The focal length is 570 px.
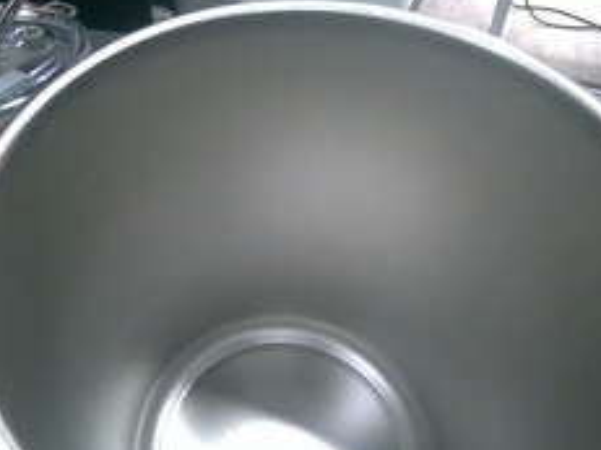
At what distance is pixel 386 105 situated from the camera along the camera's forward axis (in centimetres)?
9.8

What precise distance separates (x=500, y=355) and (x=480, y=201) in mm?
27

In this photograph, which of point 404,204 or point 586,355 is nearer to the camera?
point 586,355

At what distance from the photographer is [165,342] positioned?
0.370 feet

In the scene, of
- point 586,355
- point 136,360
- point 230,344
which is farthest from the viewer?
point 230,344

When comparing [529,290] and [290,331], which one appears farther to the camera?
[290,331]

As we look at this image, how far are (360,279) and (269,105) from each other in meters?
0.042

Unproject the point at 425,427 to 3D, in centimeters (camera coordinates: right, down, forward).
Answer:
(2.5, 4.1, 11.3)

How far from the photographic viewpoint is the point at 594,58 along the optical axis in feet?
5.915

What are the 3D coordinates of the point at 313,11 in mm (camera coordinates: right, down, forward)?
(2, -33, 91)

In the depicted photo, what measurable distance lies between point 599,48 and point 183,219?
80.58 inches

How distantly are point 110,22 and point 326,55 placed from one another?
146.5cm

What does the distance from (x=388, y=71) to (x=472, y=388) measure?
5.8cm

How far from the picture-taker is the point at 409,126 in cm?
9.9

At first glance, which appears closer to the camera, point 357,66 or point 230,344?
point 357,66

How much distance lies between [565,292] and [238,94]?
2.39 inches

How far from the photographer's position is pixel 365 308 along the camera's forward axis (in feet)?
0.400

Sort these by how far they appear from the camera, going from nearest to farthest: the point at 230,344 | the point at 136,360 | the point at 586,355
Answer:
the point at 586,355 < the point at 136,360 < the point at 230,344

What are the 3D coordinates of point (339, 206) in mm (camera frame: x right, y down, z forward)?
(7, -3, 111)

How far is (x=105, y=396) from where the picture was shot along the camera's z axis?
9.5cm

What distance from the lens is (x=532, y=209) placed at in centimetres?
9.3

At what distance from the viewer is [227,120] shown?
9.8cm

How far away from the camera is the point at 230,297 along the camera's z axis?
0.398 feet
